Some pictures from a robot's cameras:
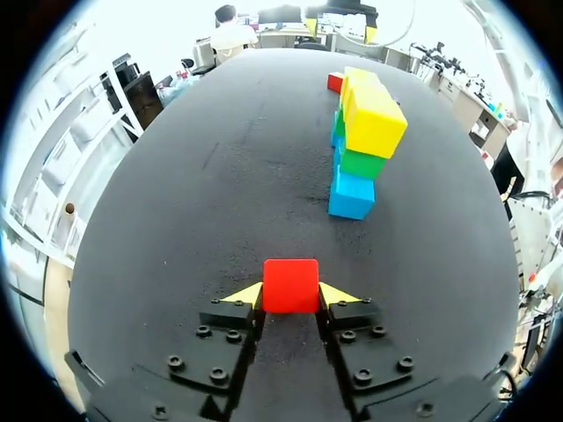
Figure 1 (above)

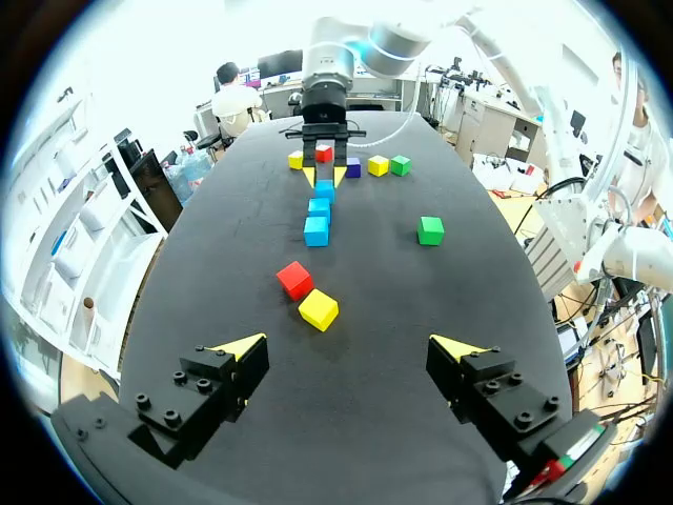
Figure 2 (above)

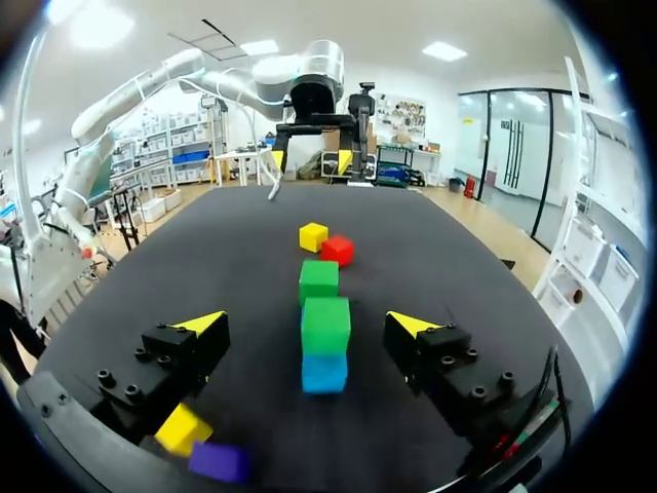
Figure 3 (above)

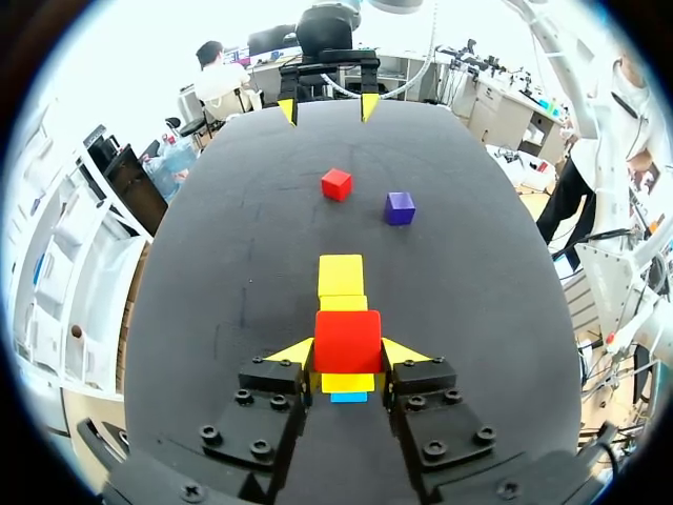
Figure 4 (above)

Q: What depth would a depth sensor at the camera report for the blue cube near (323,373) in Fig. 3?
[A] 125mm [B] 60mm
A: A
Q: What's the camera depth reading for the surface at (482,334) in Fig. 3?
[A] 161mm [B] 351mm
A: A
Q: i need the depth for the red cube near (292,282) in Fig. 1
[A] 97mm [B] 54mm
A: A
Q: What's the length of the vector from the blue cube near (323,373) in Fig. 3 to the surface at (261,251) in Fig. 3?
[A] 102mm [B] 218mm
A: B
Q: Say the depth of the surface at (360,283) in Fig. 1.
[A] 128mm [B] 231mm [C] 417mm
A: A
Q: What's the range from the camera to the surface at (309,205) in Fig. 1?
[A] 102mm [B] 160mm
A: B
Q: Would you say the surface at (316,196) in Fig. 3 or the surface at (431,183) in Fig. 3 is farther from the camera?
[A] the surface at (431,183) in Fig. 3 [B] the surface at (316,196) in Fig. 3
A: A
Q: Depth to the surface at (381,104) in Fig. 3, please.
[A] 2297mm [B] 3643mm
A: B
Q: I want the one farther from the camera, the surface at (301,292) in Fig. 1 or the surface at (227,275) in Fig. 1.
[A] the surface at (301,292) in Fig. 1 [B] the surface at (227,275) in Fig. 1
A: B
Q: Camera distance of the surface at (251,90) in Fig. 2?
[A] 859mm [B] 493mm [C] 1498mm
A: C
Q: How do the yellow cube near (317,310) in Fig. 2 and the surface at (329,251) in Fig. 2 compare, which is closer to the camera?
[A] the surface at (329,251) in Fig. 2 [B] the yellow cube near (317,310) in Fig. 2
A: B
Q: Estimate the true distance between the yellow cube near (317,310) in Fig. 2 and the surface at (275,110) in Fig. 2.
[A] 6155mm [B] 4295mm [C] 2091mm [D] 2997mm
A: D
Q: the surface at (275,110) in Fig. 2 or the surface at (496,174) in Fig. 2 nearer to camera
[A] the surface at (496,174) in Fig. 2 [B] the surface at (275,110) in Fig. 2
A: A
